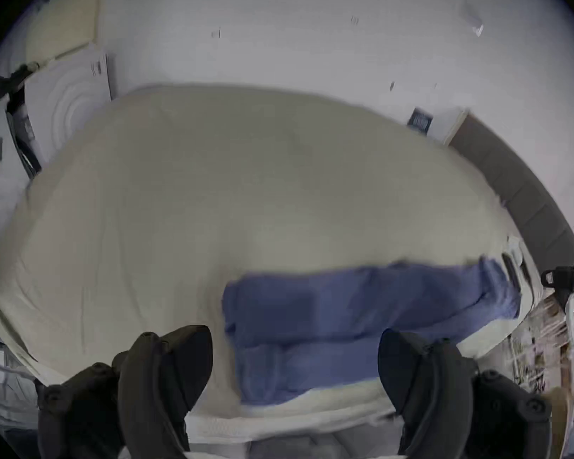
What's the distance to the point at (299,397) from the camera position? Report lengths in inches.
6.4 in from the camera.

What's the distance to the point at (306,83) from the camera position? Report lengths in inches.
34.6 in from the camera.

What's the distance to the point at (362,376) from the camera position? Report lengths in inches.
7.1 in from the camera.

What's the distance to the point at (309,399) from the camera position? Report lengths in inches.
6.4 in from the camera.

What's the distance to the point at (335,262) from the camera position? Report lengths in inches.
10.7 in from the camera.

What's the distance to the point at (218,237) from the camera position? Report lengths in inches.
10.2 in from the camera.

